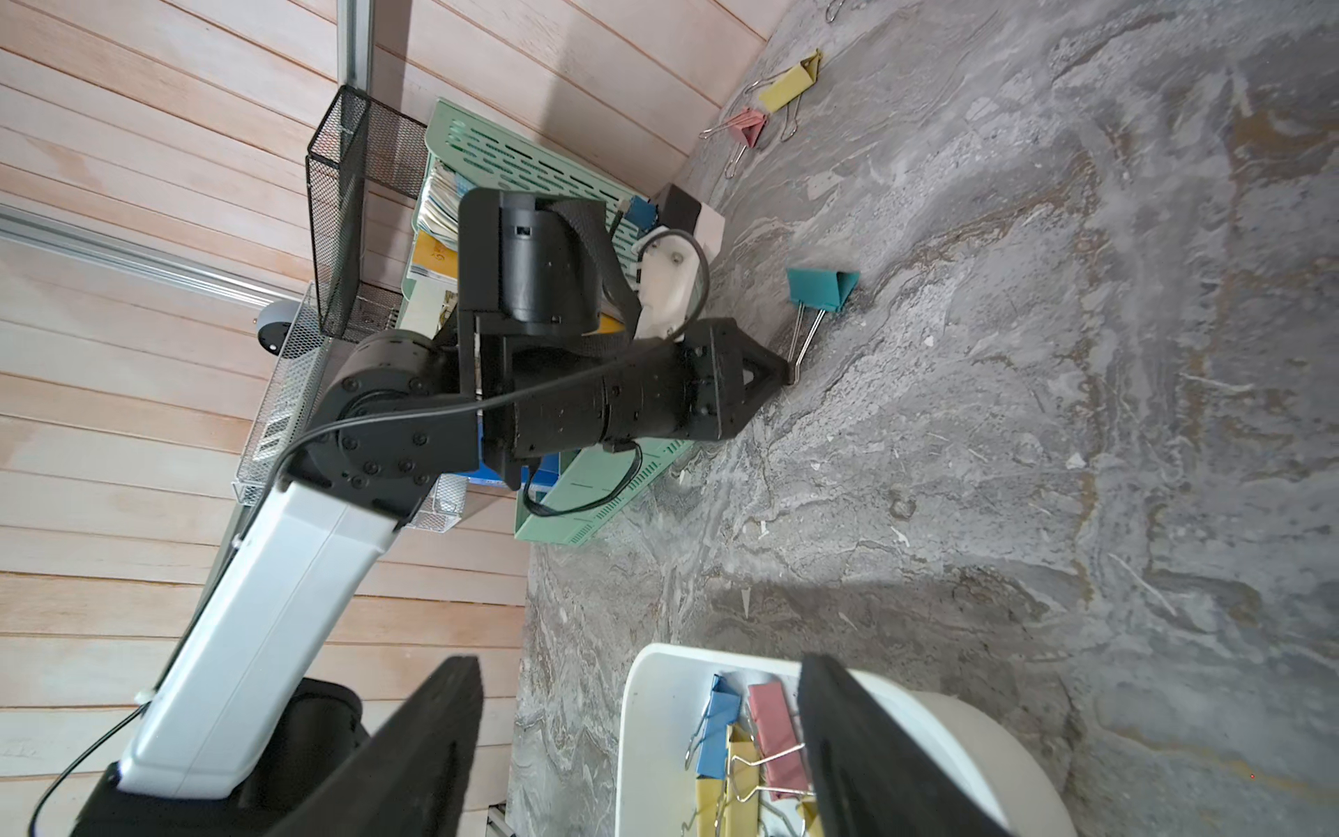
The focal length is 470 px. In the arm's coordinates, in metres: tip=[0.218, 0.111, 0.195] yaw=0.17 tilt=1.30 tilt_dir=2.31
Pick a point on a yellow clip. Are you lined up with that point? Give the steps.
Yellow clip: at (797, 79)
Spot straight below the gripper: (1091, 683)
Offset right in the image: about -0.044 m
Offset up in the image: about 0.408 m
Image right, in the arm's axes = (cos(yaw), sin(yaw)) = (cos(0.17), sin(0.17)) = (0.986, 0.169)
Image up, in the arm's axes = (-sin(yaw), cos(yaw)) = (-0.169, 0.986)
Move = offset right * image right + offset up * image up = -0.044 * (0.986, 0.169) + 0.408 * (-0.169, 0.986) = (-0.112, 0.395) m
New position = tip + move = (0.218, 0.111) + (-0.112, 0.395) = (0.106, 0.506) m
Distance to move = sqrt((-0.112)^2 + 0.395^2) = 0.411 m
Lined up (within 0.02 m)? 0.411 >= 0.02, so no
